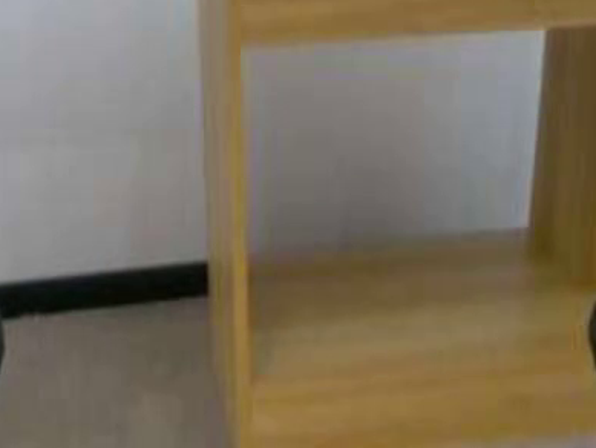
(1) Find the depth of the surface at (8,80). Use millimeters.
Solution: 1194 millimeters, roughly.
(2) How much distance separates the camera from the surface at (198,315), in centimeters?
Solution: The depth is 125 centimeters.
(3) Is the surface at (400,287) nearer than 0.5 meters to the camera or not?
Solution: no
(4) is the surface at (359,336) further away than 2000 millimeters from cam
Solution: no
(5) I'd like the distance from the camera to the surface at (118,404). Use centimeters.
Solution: I'd say 102 centimeters.
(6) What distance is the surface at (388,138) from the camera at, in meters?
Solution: 1.33 meters from the camera.
